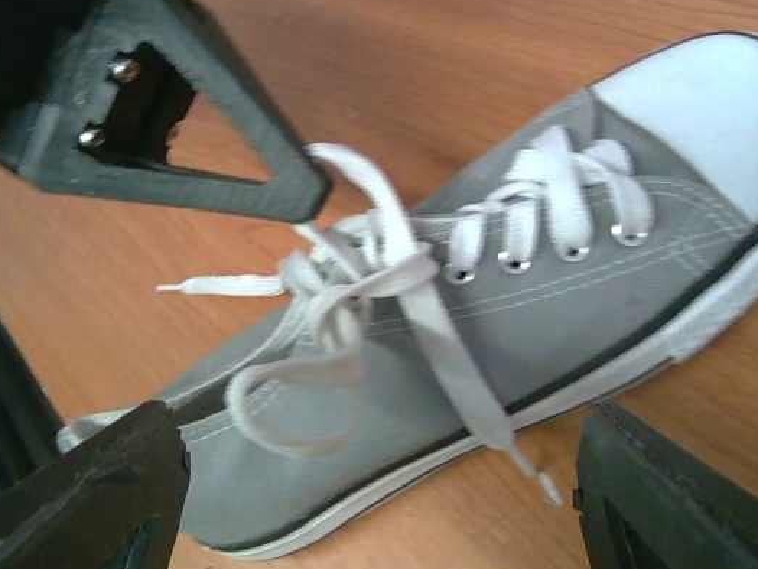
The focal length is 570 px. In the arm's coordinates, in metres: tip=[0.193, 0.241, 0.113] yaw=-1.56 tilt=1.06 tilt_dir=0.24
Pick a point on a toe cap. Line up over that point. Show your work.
Toe cap: at (725, 98)
Spot straight below the gripper: (507, 504)
Offset right in the image ≈ 0.087 m
Offset up in the image ≈ 0.102 m
Image right, in the arm's axes = (cos(yaw), sin(yaw)) = (cos(-1.56), sin(-1.56)) = (0.011, -1.000)
Image up, in the arm's axes = (-sin(yaw), cos(yaw)) = (1.000, 0.011)
Move = offset right × image right + offset up × image up = 0.087 × (0.011, -1.000) + 0.102 × (1.000, 0.011) = (0.103, -0.086) m
Goal = tip + move = (0.193, 0.241) + (0.103, -0.086) = (0.296, 0.155) m
Length of the move = √(0.103² + (-0.086)²) = 0.134 m
Already lined up (within 0.02 m)? 0.134 ≥ 0.02, so no
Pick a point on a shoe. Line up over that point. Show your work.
Shoe: at (599, 246)
Spot straight below the gripper: (507, 504)
Offset right in the image ≈ 0.043 m
Offset up in the image ≈ 0.061 m
Image right, in the arm's axes = (cos(yaw), sin(yaw)) = (cos(-1.56), sin(-1.56)) = (0.011, -1.000)
Image up, in the arm's axes = (-sin(yaw), cos(yaw)) = (1.000, 0.011)
Move = offset right × image right + offset up × image up = 0.043 × (0.011, -1.000) + 0.061 × (1.000, 0.011) = (0.061, -0.042) m
Goal = tip + move = (0.193, 0.241) + (0.061, -0.042) = (0.254, 0.199) m
Length of the move = √(0.061² + (-0.042)²) = 0.074 m
Already lined up (within 0.02 m)? 0.074 ≥ 0.02, so no
